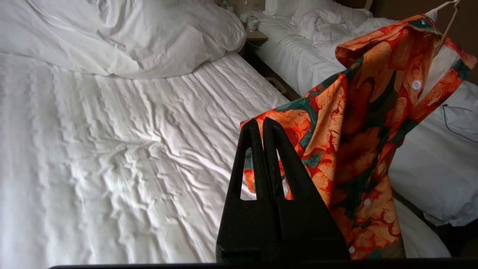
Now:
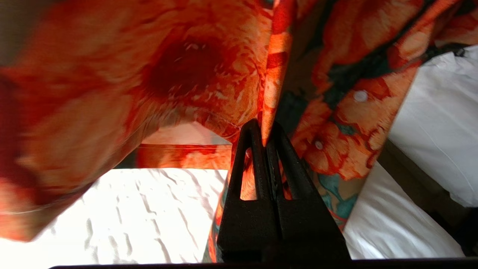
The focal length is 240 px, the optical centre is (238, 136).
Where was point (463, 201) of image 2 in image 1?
[435, 219]
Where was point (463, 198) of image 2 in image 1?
[435, 216]
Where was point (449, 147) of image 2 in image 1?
[417, 168]
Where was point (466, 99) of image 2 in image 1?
[425, 128]
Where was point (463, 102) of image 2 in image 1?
[422, 130]
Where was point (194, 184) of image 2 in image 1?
[206, 174]
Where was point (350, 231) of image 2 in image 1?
hidden
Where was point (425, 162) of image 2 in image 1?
[400, 185]
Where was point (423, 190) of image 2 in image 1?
hidden
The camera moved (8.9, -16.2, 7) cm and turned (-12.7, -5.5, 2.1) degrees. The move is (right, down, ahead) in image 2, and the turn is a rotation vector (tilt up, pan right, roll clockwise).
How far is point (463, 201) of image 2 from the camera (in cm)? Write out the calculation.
Match in image 1: (435, 219)
Lens distortion: too large to triangulate
Depth by eye ~ 99.3 cm
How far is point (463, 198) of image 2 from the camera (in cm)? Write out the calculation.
Match in image 1: (435, 216)
Lens distortion: too large to triangulate
Depth by eye ~ 97.0 cm
